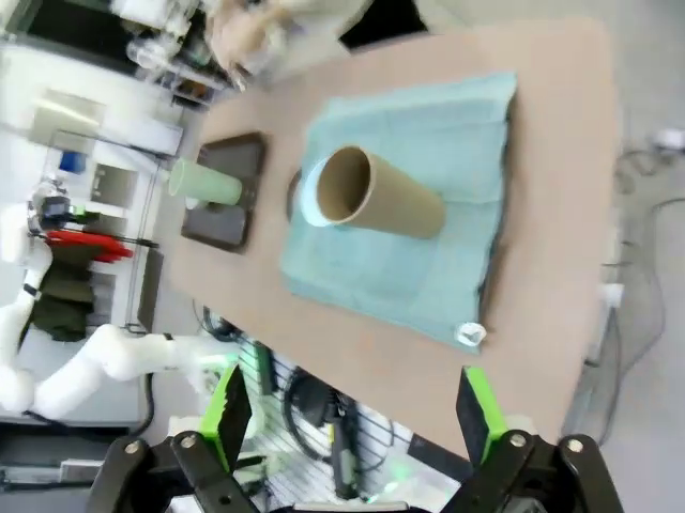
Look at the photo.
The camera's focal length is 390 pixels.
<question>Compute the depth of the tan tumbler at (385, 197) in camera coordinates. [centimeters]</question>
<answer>38.8</answer>
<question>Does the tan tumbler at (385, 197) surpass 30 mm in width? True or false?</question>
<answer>true</answer>
